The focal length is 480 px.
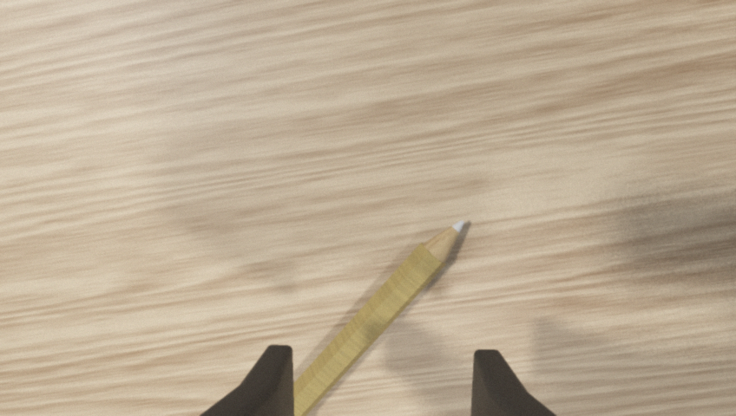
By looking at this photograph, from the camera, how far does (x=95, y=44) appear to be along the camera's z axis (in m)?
0.153

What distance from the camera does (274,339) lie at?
0.553ft

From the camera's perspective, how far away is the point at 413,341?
0.547ft

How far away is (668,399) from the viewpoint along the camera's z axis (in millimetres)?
167

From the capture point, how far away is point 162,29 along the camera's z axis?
0.497 feet

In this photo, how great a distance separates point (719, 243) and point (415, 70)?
113 mm

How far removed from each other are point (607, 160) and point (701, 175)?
1.18 inches

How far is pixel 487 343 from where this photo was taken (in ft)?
0.544

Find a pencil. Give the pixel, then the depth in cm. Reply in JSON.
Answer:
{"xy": [373, 319], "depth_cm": 15.5}

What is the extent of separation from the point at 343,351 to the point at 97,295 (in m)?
0.088

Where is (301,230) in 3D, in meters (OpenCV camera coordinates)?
(-0.022, 0.007, 0.161)

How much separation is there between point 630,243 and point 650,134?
35 millimetres

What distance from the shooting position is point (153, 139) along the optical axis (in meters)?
0.158

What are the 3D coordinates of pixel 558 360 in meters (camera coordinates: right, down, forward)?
(0.065, 0.053, 0.166)

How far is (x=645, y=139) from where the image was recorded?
152 millimetres
